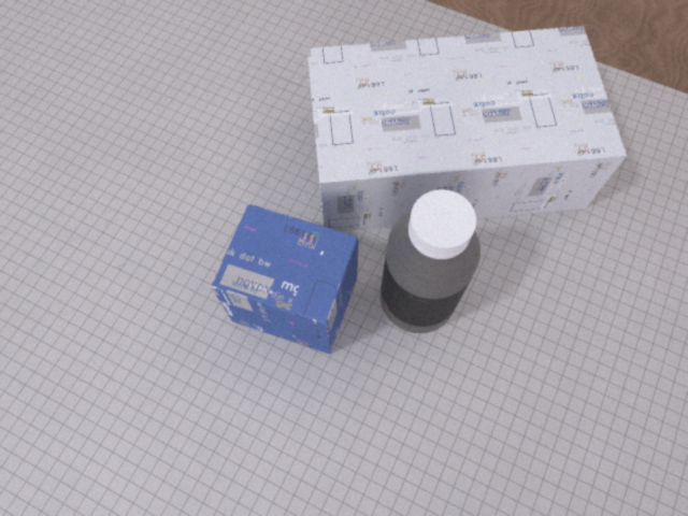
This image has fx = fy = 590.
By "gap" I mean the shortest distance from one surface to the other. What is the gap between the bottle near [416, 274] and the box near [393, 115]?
1.0 inches
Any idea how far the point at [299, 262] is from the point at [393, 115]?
4.2 inches
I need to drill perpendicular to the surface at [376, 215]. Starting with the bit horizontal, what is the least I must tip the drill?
0°
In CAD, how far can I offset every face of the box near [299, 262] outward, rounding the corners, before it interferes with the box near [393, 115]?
0.9 inches
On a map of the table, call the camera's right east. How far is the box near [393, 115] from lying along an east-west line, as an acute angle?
6°
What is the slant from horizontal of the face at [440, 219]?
0°
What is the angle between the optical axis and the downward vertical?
23°
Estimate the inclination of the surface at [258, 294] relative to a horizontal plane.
1°
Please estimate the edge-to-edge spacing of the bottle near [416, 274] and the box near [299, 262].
0.6 inches
